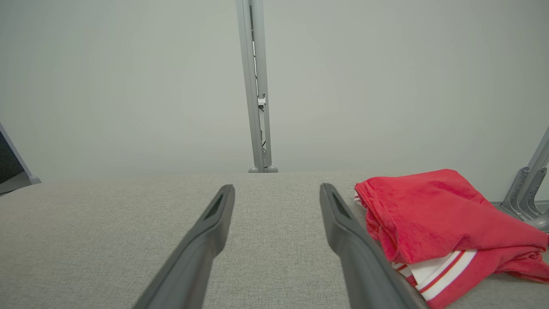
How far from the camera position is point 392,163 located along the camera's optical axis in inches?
30.68

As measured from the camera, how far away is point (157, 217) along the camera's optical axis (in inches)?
14.12

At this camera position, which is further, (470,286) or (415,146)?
(415,146)

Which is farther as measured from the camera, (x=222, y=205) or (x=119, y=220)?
(x=119, y=220)

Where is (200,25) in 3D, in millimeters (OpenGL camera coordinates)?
(-219, 432, -617)

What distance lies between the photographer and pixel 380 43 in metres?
0.615

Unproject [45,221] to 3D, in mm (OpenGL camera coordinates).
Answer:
(-421, -91, -372)

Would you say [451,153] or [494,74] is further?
[451,153]

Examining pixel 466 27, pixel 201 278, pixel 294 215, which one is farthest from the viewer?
pixel 466 27

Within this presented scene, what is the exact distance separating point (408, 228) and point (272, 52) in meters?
0.613

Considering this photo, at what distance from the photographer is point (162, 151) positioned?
80.7cm

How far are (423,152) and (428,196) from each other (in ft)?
1.882

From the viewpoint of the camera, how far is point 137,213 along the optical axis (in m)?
0.375

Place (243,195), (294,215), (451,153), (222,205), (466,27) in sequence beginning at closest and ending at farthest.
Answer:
(222,205) → (294,215) → (243,195) → (466,27) → (451,153)

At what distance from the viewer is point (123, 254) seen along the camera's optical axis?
28.9cm

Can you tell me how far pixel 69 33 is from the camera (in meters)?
0.636

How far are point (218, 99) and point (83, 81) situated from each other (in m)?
0.473

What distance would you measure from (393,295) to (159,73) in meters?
0.827

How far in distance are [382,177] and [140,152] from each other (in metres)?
0.843

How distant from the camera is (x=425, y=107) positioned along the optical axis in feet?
2.245

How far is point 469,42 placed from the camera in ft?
1.937

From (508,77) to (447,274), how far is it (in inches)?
30.90

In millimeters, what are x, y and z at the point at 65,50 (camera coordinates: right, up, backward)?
(-685, 398, -661)
